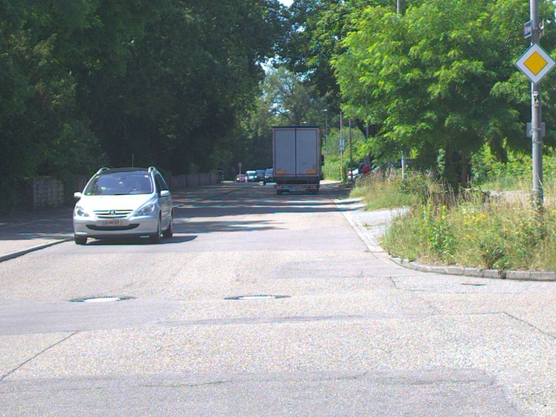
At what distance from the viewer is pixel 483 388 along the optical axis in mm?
10750

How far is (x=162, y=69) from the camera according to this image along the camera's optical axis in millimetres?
73806

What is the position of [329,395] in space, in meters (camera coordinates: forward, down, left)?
(10.65, 1.16, -0.32)

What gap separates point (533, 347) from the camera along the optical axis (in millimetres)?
13091

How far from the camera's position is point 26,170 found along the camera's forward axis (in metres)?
58.9

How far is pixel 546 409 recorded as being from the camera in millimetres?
9891

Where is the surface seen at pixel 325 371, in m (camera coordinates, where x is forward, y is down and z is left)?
(11.85, 1.12, -0.33)

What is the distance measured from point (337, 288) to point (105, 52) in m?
41.4

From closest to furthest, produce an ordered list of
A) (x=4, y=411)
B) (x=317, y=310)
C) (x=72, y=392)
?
1. (x=4, y=411)
2. (x=72, y=392)
3. (x=317, y=310)

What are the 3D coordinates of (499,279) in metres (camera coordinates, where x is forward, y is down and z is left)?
(22.31, 0.92, -2.91)

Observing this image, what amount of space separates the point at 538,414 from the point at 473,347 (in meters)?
3.63

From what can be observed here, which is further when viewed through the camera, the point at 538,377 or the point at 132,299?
the point at 132,299

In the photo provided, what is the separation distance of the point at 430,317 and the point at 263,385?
17.0ft

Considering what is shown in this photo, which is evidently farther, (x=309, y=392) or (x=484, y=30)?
(x=484, y=30)

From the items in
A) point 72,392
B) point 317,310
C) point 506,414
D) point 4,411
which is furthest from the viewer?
point 317,310

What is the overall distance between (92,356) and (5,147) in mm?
38691

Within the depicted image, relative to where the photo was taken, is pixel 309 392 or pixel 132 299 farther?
pixel 132 299

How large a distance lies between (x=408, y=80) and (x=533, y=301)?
23828mm

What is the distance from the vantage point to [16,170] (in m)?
58.3

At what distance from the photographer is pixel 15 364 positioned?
43.5 ft

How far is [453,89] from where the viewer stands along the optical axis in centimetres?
4058

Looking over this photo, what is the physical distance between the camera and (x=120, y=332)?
1576 centimetres

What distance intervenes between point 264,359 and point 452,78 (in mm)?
29560
